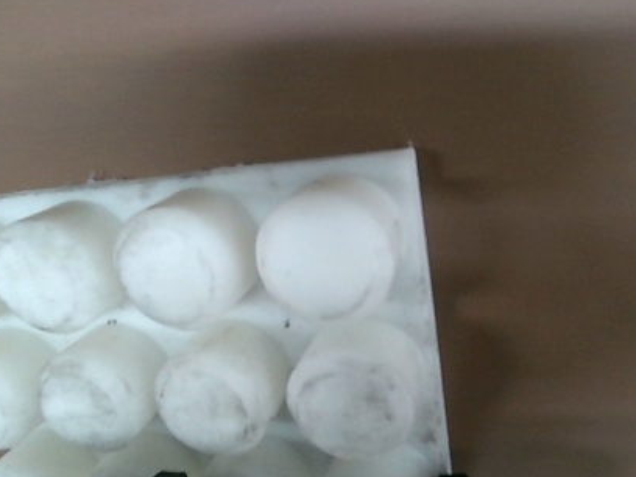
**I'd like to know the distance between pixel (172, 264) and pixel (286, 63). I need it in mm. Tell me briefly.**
Estimated: 49 millimetres.

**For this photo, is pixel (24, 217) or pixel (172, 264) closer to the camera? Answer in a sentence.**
Pixel (172, 264) is nearer.

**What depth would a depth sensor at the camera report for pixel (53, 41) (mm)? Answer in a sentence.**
The camera is 144 millimetres from pixel (53, 41).

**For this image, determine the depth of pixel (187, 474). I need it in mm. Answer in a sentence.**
The depth is 146 millimetres.

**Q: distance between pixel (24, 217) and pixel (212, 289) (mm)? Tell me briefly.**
~54 millimetres

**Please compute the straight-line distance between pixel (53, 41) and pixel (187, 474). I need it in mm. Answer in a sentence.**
I get 107 millimetres.

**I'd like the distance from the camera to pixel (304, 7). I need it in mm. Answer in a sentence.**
Pixel (304, 7) sits about 126 millimetres away.

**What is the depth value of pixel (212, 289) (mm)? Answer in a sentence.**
Pixel (212, 289) sits about 124 millimetres away.

